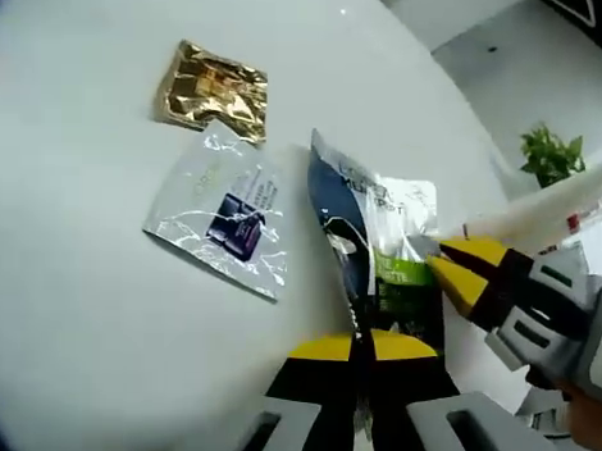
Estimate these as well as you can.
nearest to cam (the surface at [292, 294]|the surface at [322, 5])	The surface at [292, 294]
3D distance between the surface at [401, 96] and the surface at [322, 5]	0.177 meters
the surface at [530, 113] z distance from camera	1.666 meters
